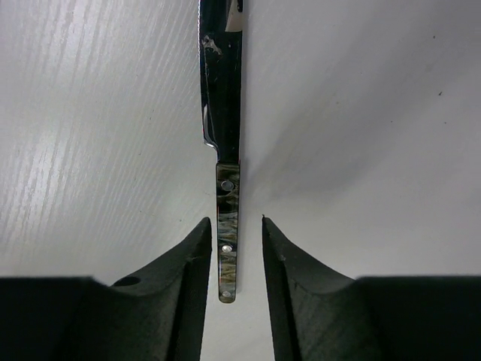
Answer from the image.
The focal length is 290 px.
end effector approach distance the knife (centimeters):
4
